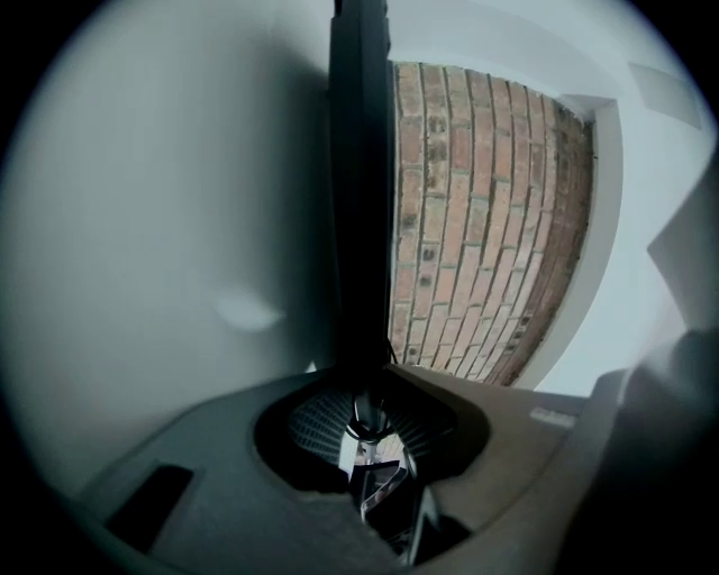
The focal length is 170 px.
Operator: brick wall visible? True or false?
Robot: true
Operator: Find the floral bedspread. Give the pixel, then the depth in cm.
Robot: I don't see any floral bedspread in this image.
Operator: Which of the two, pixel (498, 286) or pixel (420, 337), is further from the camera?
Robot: pixel (420, 337)
